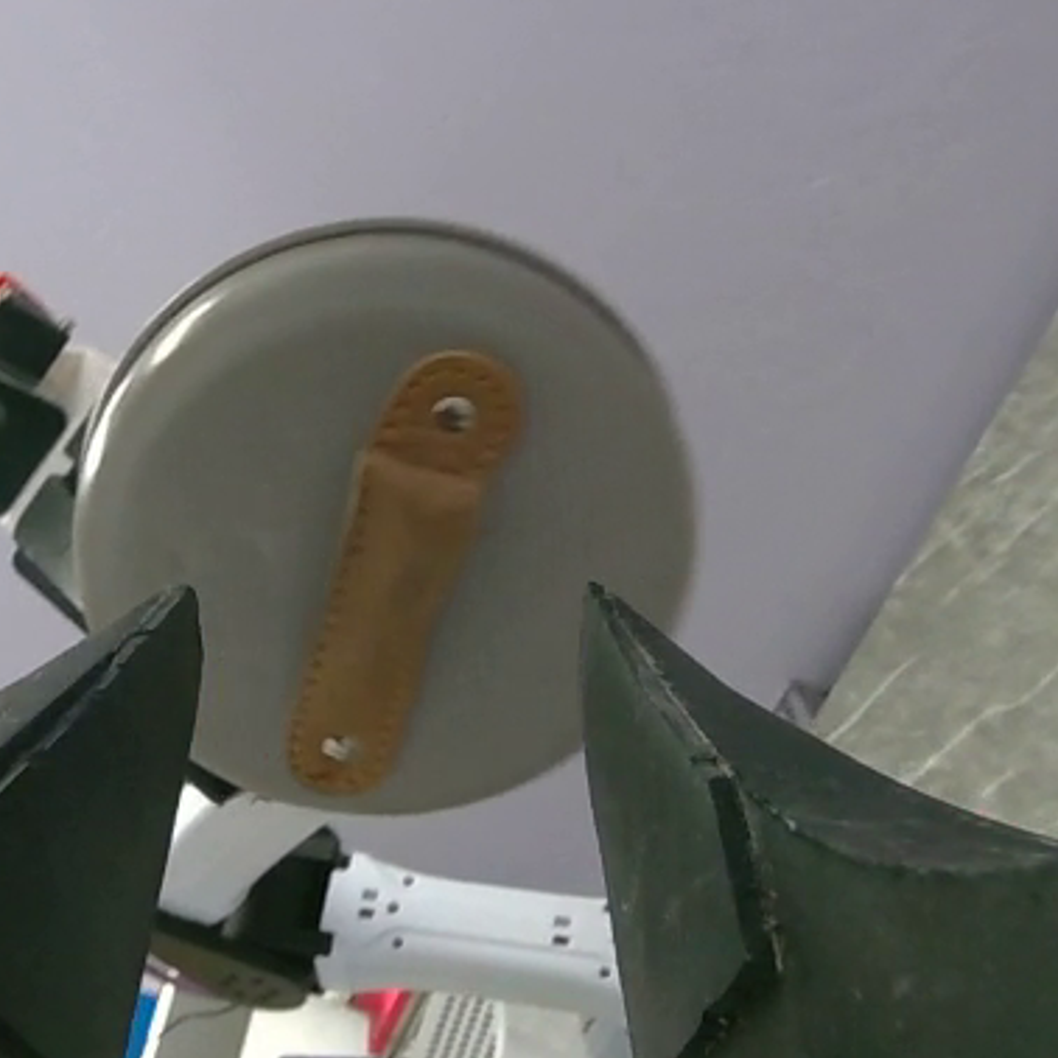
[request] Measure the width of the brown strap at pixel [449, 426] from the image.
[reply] 1.8 centimetres.
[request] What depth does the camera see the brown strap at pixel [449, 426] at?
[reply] 17.0 centimetres.
